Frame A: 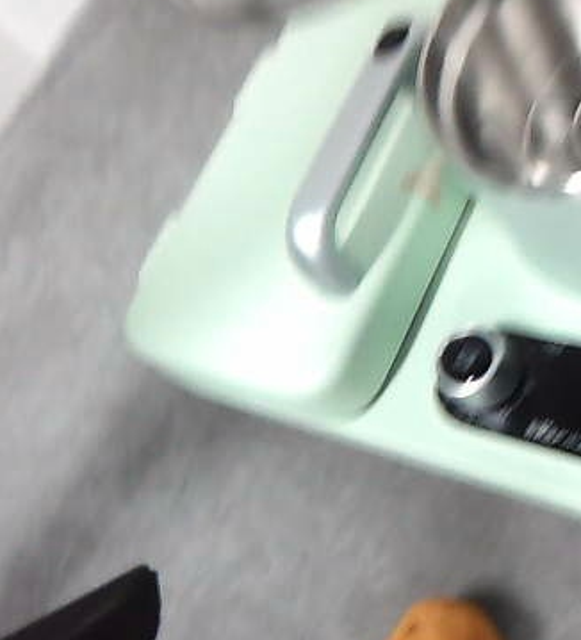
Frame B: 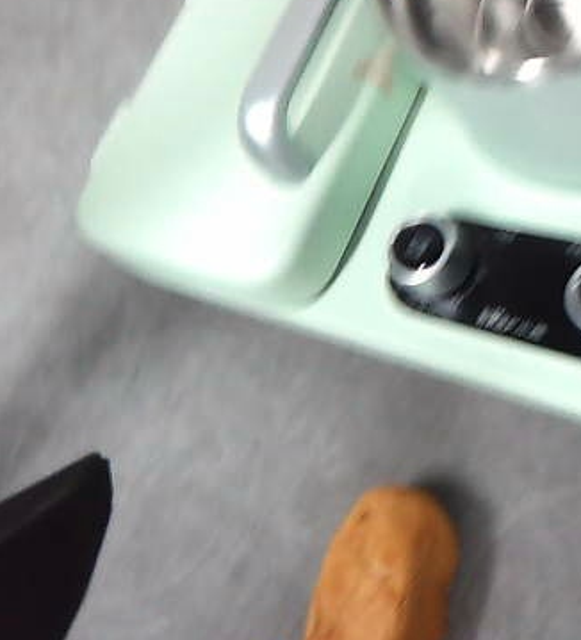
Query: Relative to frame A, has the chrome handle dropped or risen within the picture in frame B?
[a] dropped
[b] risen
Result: b
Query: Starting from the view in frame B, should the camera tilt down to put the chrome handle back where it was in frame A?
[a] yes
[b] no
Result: b
